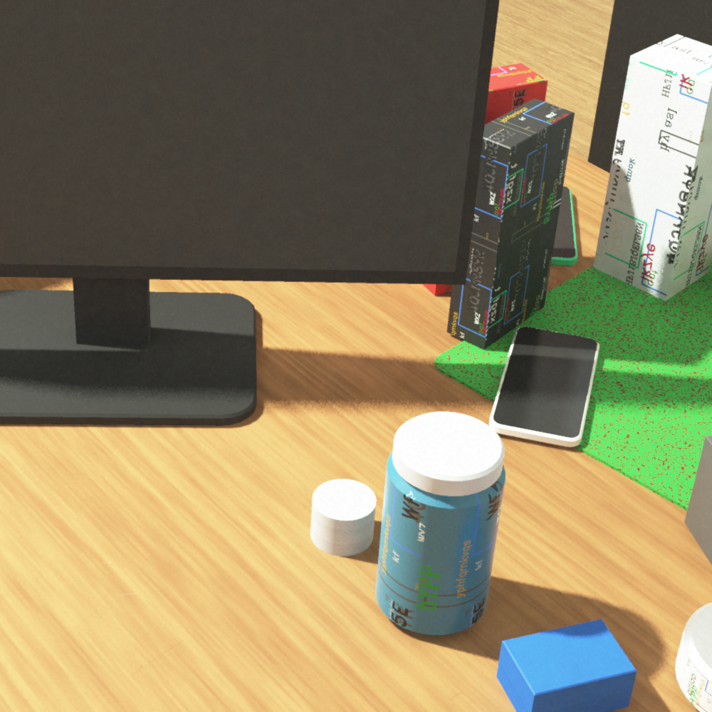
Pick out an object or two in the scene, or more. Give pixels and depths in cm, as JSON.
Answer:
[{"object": "box", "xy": [661, 172], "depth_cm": 117.6}, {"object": "phone", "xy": [545, 386], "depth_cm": 109.6}]

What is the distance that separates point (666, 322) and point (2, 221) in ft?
1.771

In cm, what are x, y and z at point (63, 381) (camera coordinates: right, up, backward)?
(-21.6, -1.9, -106.7)

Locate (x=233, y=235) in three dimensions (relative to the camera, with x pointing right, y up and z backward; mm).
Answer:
(-89, 88, -1052)

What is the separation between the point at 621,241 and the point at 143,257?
420 millimetres

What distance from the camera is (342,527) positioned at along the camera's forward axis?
3.048 ft

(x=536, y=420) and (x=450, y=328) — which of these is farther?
(x=450, y=328)

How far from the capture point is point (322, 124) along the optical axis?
1.006 metres

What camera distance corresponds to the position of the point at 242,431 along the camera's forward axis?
1047 millimetres

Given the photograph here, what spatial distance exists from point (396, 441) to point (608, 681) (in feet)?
0.599

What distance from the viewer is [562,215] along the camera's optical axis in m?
1.330

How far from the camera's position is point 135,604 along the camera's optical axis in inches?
35.26

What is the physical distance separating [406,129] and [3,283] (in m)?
0.385

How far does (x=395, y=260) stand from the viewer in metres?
1.073

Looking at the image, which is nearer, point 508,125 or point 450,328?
point 508,125

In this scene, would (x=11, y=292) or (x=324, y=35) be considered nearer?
(x=324, y=35)

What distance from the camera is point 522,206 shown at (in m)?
1.100

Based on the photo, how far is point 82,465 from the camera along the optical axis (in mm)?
1004
